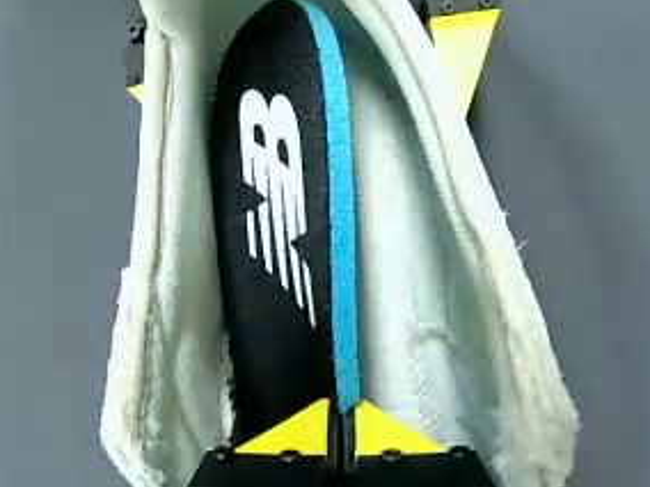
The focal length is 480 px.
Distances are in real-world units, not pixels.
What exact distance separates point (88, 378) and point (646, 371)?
228 millimetres

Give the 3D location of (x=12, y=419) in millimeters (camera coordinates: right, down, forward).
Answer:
(-163, 93, 200)

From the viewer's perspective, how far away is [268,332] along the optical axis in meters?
0.116

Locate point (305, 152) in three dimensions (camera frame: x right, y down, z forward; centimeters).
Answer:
(-0.4, -2.0, 10.5)

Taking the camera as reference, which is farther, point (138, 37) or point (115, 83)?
point (115, 83)

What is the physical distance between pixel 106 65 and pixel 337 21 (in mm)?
161

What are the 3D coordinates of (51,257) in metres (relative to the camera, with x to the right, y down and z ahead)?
(-0.131, 0.008, 0.204)

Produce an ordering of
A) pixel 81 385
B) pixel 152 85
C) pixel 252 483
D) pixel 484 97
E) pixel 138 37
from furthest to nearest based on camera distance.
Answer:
pixel 81 385 > pixel 484 97 > pixel 138 37 > pixel 152 85 > pixel 252 483

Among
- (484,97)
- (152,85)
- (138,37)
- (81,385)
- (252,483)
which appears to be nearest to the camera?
(252,483)

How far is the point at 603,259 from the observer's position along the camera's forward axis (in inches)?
5.95

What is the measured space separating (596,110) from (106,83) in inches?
8.63

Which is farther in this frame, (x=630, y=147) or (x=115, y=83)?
(x=115, y=83)

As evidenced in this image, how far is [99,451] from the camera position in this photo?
0.611ft

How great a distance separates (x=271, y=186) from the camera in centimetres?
11.0

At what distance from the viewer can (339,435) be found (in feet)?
0.330

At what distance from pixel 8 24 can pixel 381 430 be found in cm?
32.3

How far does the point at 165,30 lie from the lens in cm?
9.6

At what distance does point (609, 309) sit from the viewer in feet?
0.487

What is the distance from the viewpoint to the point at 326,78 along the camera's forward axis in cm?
10.1

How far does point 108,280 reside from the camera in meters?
0.195

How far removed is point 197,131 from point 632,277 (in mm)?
151

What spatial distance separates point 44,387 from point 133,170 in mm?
114

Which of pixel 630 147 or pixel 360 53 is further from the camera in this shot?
pixel 630 147
